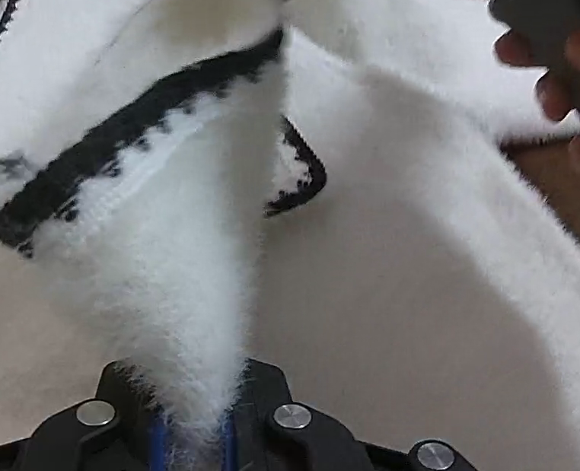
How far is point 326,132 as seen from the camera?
0.203 m

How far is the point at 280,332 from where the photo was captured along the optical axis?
0.151 m

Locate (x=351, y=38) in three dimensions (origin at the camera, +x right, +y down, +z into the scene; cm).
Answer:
(3.8, -10.9, 24.7)

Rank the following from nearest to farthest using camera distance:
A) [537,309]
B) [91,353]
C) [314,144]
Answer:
[91,353]
[537,309]
[314,144]

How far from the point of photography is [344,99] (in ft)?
0.716

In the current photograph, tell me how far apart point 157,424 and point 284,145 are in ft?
0.449

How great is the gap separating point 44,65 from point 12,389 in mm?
163

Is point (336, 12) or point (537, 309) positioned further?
point (336, 12)

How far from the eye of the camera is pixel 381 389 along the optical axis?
0.474 feet

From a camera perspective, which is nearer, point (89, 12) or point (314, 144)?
point (314, 144)

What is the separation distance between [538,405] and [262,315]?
109 millimetres

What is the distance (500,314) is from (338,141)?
0.099 m

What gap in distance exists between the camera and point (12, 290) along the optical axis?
13.3 centimetres

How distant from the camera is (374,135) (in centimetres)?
20.8

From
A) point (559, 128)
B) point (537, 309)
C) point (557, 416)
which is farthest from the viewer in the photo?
point (559, 128)

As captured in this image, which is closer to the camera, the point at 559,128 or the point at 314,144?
the point at 314,144

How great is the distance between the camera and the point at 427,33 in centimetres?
26.6

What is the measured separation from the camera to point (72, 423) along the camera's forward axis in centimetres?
7.0

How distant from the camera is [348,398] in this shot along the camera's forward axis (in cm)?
14.2

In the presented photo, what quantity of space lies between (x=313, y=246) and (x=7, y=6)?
9.08 inches

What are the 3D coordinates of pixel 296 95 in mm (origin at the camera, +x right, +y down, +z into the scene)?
(4, -65, 214)

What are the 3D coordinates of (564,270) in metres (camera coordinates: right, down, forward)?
(0.124, 0.017, 0.183)

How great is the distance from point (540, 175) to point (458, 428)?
0.170 metres
